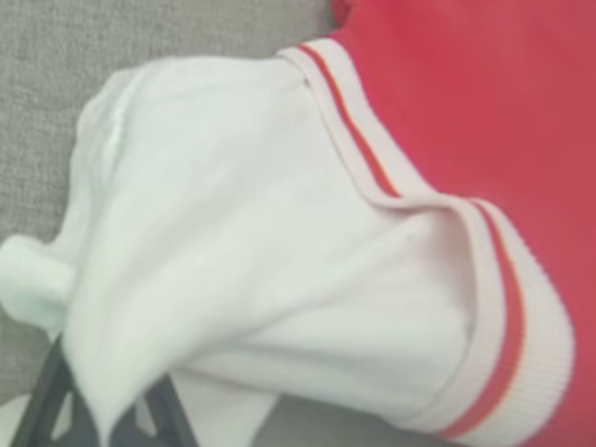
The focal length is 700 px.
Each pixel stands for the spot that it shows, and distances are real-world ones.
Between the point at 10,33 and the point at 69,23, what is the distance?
1.7cm

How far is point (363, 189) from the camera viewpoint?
0.152 m

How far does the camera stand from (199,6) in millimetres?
205

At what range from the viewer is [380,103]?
18.5cm

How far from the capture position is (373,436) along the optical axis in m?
0.142

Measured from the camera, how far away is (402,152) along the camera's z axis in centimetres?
17.3

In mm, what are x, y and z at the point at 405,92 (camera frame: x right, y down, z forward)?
(25, -33, 192)

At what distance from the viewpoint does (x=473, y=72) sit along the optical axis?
205mm

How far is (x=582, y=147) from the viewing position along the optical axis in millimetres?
200

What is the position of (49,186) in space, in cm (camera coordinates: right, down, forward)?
(-5.2, -0.8, 14.2)

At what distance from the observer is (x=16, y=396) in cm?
11.2

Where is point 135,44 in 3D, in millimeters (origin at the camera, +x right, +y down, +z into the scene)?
(-42, -46, 182)

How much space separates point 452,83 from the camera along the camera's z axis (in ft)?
0.659
